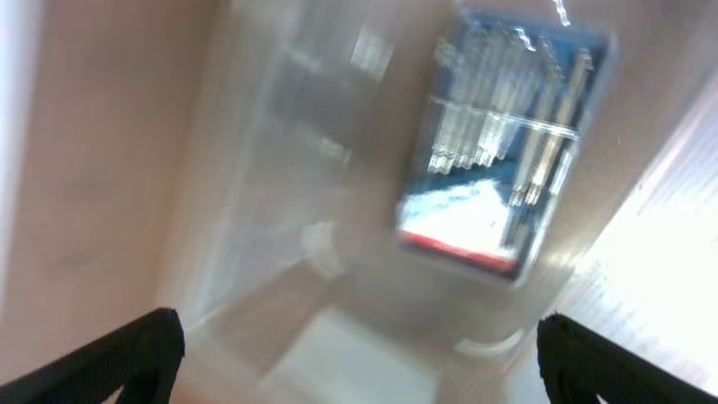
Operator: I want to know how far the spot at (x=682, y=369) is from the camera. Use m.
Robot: It's 0.194 meters away.
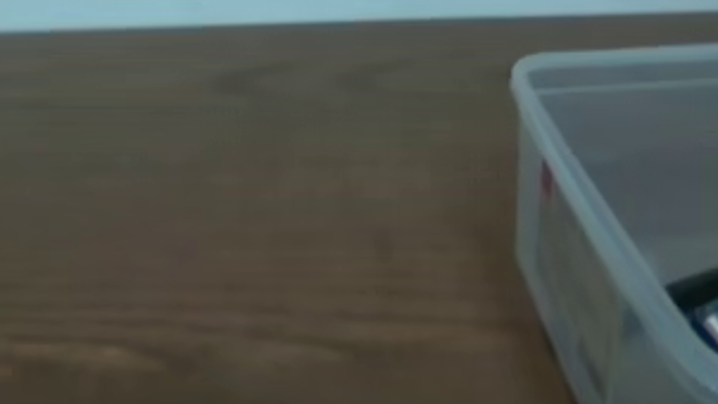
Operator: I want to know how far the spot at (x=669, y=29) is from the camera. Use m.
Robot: It's 0.595 meters away.
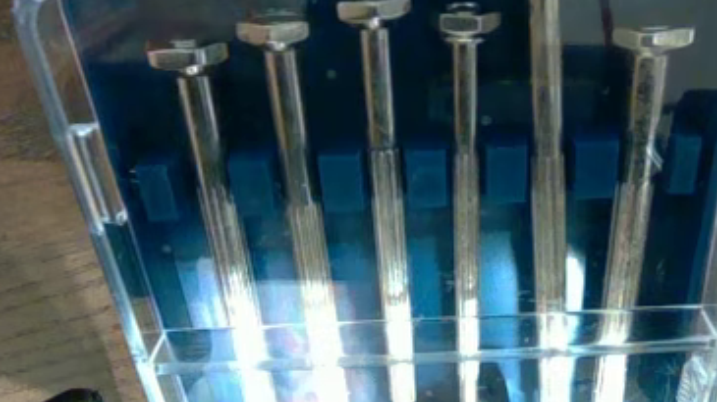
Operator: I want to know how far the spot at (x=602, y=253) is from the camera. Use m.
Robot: It's 0.081 meters away.
